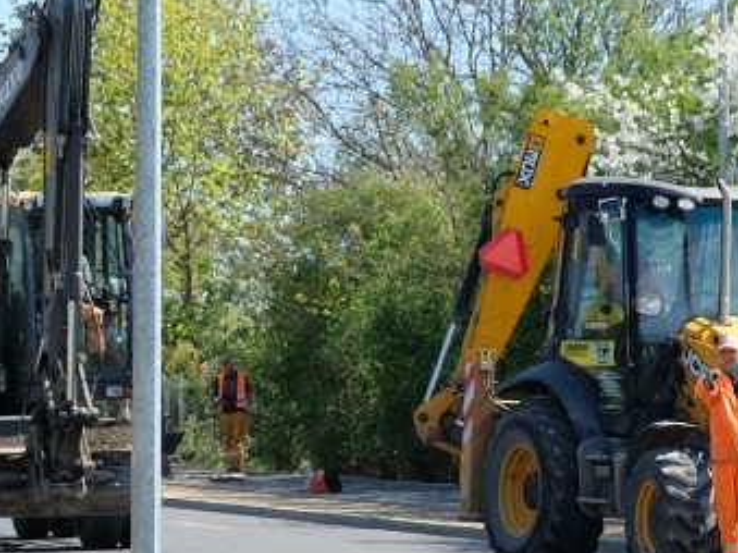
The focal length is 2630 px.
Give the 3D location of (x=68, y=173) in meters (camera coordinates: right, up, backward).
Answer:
(-2.60, 0.89, -23.00)

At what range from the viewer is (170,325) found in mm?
49069

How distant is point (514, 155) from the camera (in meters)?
40.5

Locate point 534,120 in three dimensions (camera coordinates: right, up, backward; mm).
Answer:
(1498, 1409, -23819)

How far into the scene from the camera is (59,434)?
75.1 feet

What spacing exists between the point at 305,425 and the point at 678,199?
2156 cm

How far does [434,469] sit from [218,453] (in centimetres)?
811

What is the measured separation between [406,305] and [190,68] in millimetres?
12091

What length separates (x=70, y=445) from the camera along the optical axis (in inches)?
903

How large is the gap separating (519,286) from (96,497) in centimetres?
442

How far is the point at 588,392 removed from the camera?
70.9ft

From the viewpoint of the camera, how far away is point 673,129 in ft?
119

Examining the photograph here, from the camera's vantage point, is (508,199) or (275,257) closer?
(508,199)

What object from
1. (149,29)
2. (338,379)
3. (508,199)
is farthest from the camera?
(338,379)

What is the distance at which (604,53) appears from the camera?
44747mm

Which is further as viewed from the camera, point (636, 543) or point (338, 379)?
point (338, 379)

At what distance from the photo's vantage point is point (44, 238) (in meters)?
23.5

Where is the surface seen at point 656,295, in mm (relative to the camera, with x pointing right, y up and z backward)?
(2308, -146, -21048)

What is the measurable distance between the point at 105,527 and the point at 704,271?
6.94 metres

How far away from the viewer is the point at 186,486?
38.9 m

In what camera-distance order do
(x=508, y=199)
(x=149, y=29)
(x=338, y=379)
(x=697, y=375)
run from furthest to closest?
1. (x=338, y=379)
2. (x=508, y=199)
3. (x=697, y=375)
4. (x=149, y=29)

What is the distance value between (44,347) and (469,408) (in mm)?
4005

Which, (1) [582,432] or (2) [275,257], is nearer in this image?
(1) [582,432]
